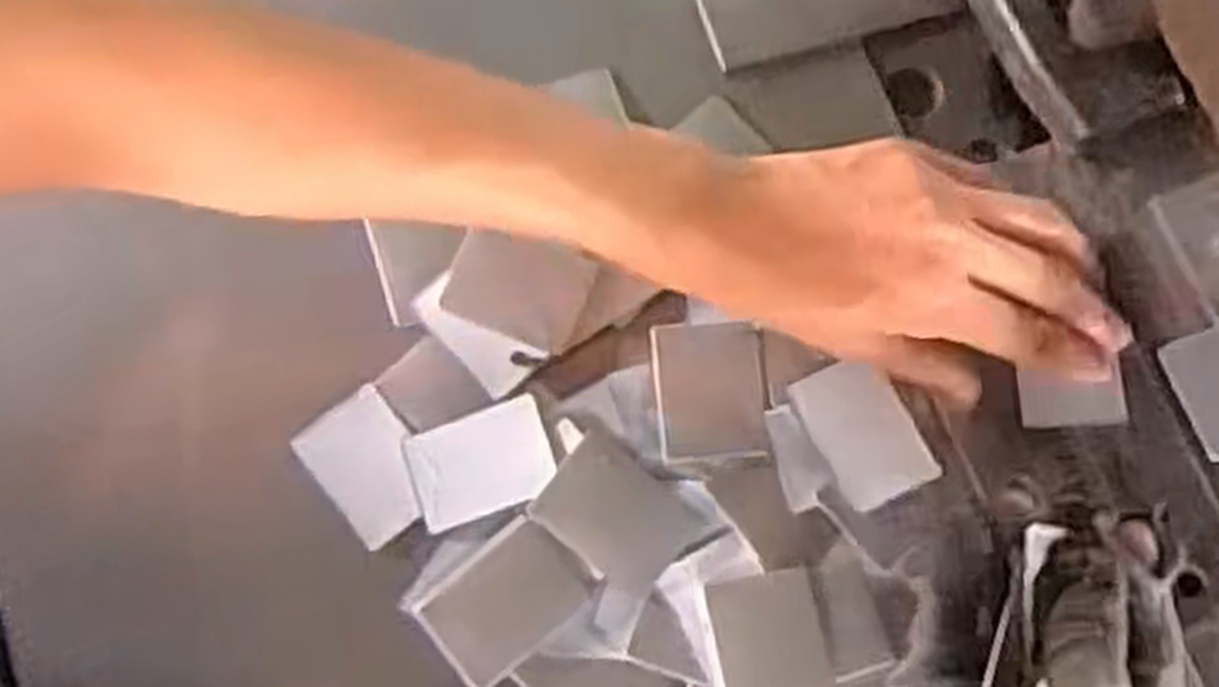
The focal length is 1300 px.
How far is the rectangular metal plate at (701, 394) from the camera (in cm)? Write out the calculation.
Opposite edges: (710, 323), (710, 465)
Real size: about 4.8 cm
Size in pixels = 465 - 323 = 142 px
Depth = focal length * real size / size in pixels = 1300 * 4.8 / 142 = 43.9 cm
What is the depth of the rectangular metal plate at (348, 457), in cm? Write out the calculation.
Opposite edges: (327, 411), (414, 523)
Real size: about 4.7 cm
Size in pixels = sqrt((414 - 327)^2 + (523 - 411)^2) = 142 px
Depth = focal length * real size / size in pixels = 1300 * 4.7 / 142 = 43.0 cm
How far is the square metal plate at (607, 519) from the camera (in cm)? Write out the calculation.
Opposite edges: (559, 463), (674, 561)
Real size: about 4.9 cm
Size in pixels = sqrt((674 - 559)^2 + (561 - 463)^2) = 151 px
Depth = focal length * real size / size in pixels = 1300 * 4.9 / 151 = 42.2 cm
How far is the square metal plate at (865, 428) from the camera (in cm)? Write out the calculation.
Opposite edges: (825, 367), (899, 496)
Real size: about 4.9 cm
Size in pixels = sqrt((899 - 825)^2 + (496 - 367)^2) = 149 px
Depth = focal length * real size / size in pixels = 1300 * 4.9 / 149 = 42.8 cm
